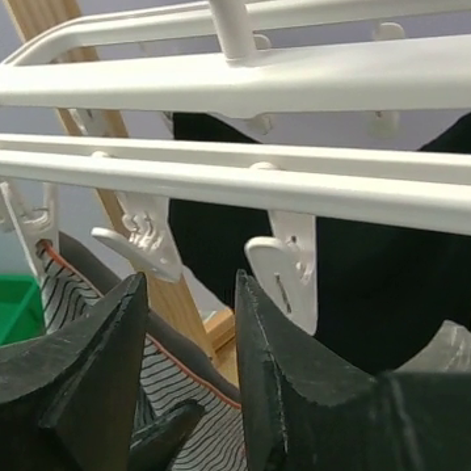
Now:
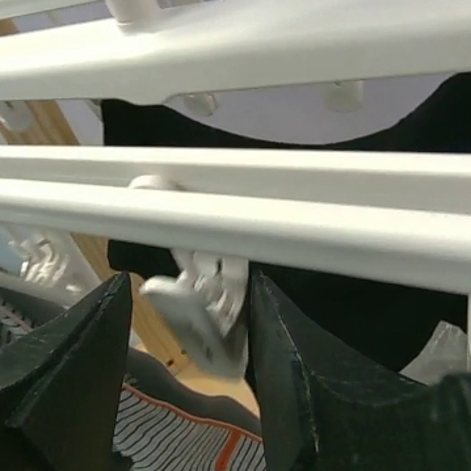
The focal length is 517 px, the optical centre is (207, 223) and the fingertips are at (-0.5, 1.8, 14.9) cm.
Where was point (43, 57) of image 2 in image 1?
[158, 79]
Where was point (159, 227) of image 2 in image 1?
[269, 193]
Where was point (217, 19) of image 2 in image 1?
[304, 61]
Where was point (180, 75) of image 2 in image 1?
[271, 99]
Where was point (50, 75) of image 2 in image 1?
[162, 93]
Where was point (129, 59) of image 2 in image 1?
[231, 85]
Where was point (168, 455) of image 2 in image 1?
[203, 434]
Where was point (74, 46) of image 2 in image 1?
[184, 73]
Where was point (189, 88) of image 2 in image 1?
[277, 109]
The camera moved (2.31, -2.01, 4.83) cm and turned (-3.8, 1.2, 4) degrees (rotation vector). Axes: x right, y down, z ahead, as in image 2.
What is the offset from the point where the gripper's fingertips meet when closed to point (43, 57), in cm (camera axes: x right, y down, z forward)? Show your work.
Match in image 1: (158, 79)
Lens distortion: small
With the camera's turn undone = (158, 79) rotated by (3.8, -1.2, -4) degrees = (135, 45)
Shift in x = 135 - 43 = 92 px
Pixels from centre = 135 - 207 = -72 px
Depth = (focal length × move right - pixels from centre × move ahead) / shift = (517 × 2.31 - (-72) × 4.83) / 92 = (1194.27 - (-347.76)) / 92 = 1542.03 / 92 = 16.8 cm
Right of the camera = (x - centre x) × depth / focal length = (43 - 207) × 16.8 / 517 = -5.3 cm
Down from the camera = (y - centre y) × depth / focal length = (57 - 223) × 16.8 / 517 = -5.4 cm
Offset = (right, down, depth) - fingertips = (-5.3, -5.4, 16.8) - (-0.5, 1.8, 14.9) = (-4.8, -7.2, 1.9) cm
Between the fingers? no
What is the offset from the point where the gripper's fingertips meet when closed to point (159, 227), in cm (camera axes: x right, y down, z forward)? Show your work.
Match in image 1: (269, 193)
Lens distortion: small
With the camera's turn undone = (269, 193) rotated by (3.8, -1.2, -4) degrees = (255, 155)
Shift in x = 255 - 159 = 96 px
Pixels from centre = 255 - 207 = 48 px
Depth = (focal length × move right - pixels from centre × move ahead) / shift = (517 × 2.31 - 48 × 4.83) / 96 = (1194.27 - 231.84) / 96 = 962.43 / 96 = 10.0 cm
Right of the camera = (x - centre x) × depth / focal length = (159 - 207) × 10.0 / 517 = -0.9 cm
Down from the camera = (y - centre y) × depth / focal length = (227 - 223) × 10.0 / 517 = 0.1 cm
Offset = (right, down, depth) - fingertips = (-0.9, 0.1, 10.0) - (-0.5, 1.8, 14.9) = (-0.4, -1.7, -4.9) cm
Between the fingers? no
